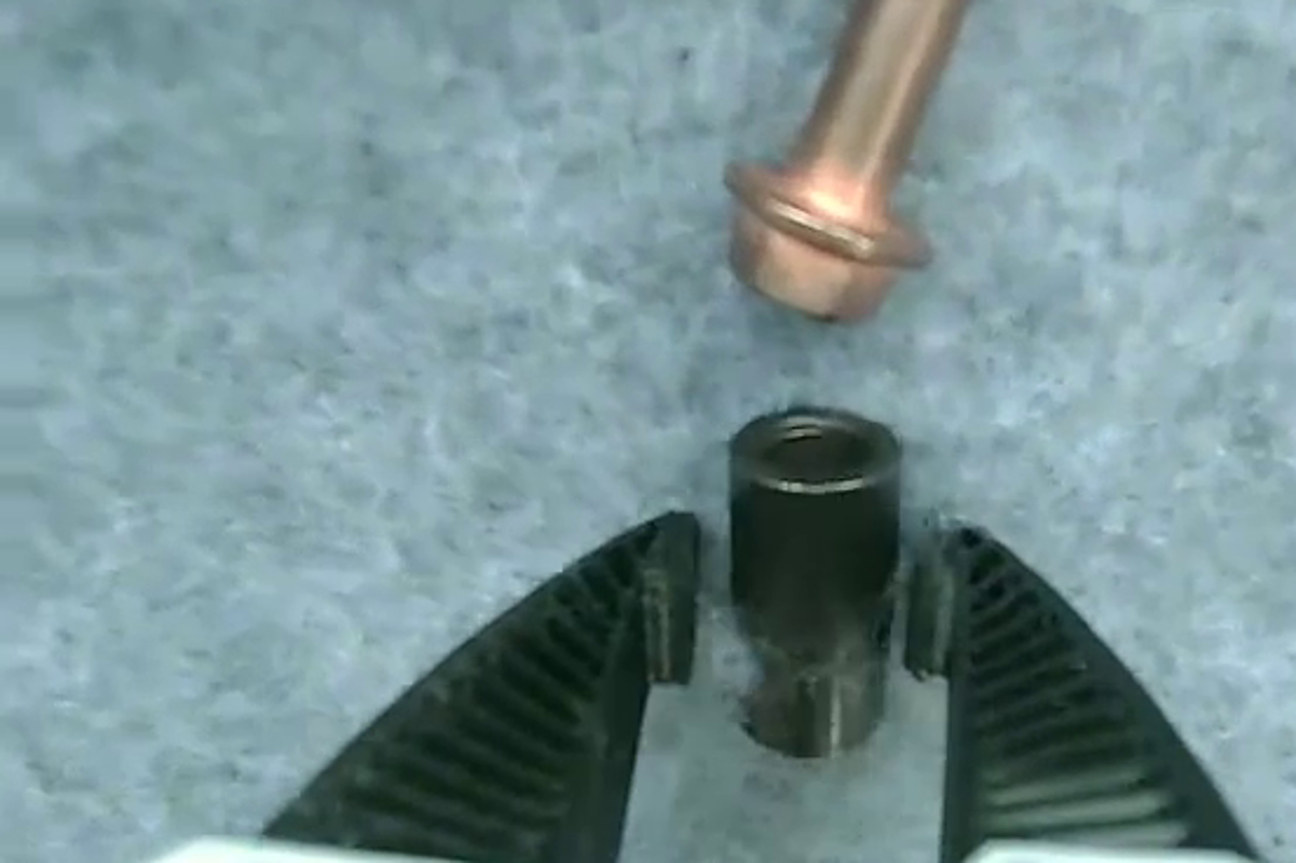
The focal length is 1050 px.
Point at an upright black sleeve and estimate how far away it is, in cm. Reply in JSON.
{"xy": [814, 571], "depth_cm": 10.9}
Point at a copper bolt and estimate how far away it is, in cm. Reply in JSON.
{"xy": [889, 66], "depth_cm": 9.4}
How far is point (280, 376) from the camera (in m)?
0.118
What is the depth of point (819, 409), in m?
0.118
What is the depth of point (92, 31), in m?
0.103
